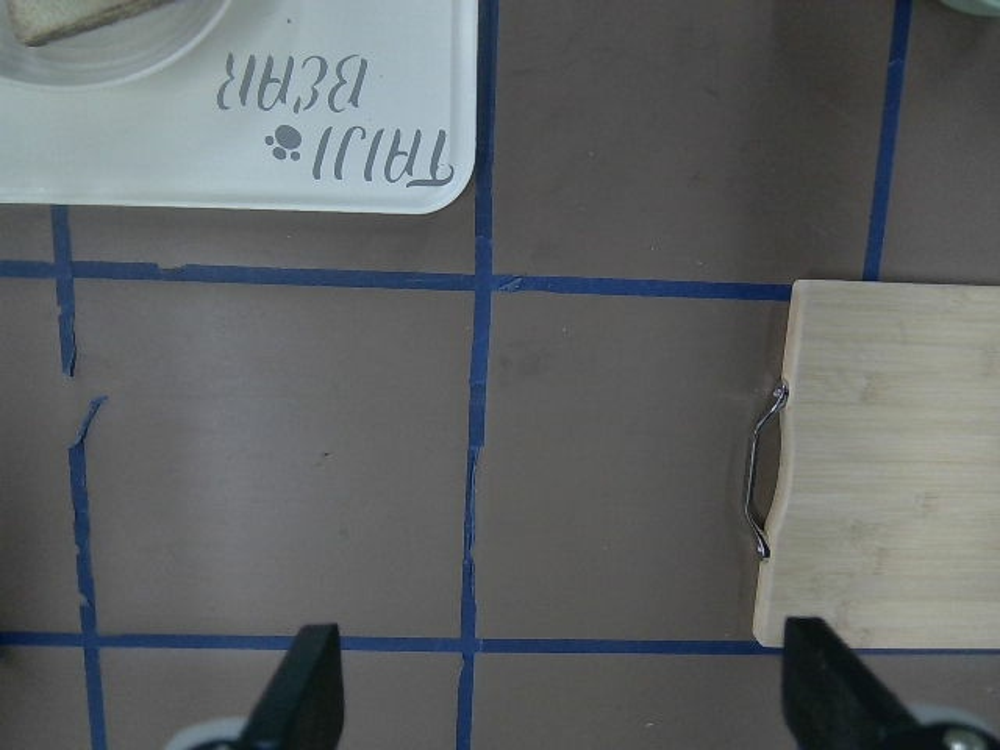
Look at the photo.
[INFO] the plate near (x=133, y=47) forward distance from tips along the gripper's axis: 0.26 meters
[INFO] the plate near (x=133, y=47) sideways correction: 0.22 meters left
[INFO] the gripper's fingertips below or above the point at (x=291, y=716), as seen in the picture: above
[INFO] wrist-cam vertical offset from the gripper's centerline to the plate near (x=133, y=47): 0.22 meters up
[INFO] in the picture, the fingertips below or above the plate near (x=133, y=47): below
